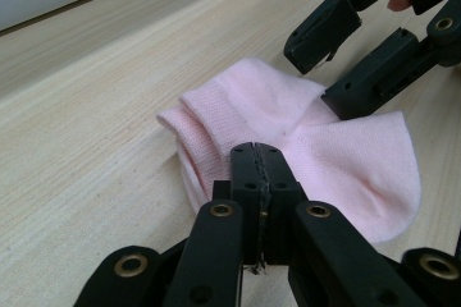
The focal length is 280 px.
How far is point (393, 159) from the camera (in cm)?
9.6
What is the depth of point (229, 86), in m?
0.108
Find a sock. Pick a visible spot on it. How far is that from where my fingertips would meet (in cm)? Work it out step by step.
Where the fingertips would meet: pixel (253, 172), depth: about 11.4 cm
Sock: pixel (348, 159), depth: about 10.3 cm
Ahead = object depth - fingertip depth = 10.3 - 11.4 = -1.1 cm
Right of the fingertips: about 3.5 cm
Down from the fingertips: about -0.5 cm
Total distance = sqrt(ahead^2 + right^2 + down^2) = sqrt((-1.1)^2 + 3.5^2 + (-0.5)^2) = 3.7 cm
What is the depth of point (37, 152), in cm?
12.1
